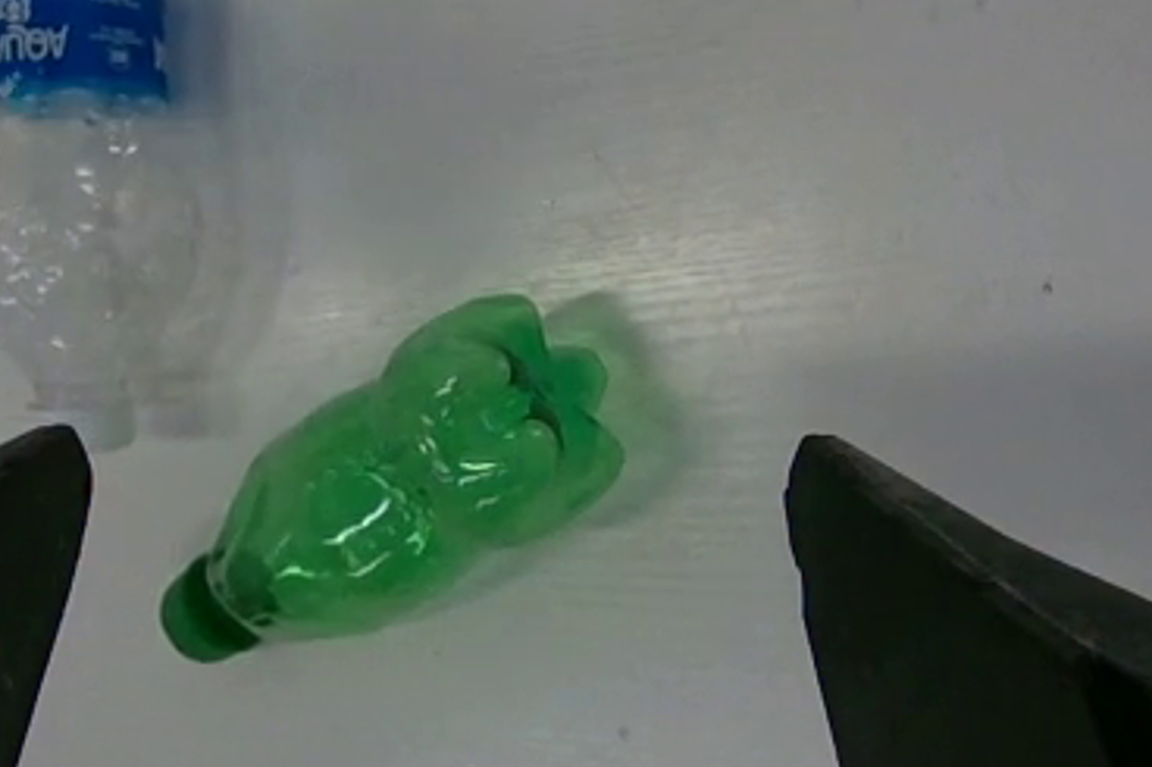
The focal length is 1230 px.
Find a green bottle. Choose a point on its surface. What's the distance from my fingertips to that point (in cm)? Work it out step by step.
Where the fingertips would meet: at (430, 462), depth ≈ 14.9 cm
Green bottle: at (474, 452), depth ≈ 29.2 cm
Forward = object depth - fingertip depth = 29.2 - 14.9 = 14.3 cm
Right of the fingertips ≈ 0.5 cm
Down from the fingertips ≈ 1.6 cm
Distance = sqrt(forward^2 + right^2 + down^2) = sqrt(14.3^2 + 0.5^2 + 1.6^2) = 14.4 cm
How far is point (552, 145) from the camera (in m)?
0.336
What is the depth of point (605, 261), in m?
0.330
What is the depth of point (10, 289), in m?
0.358
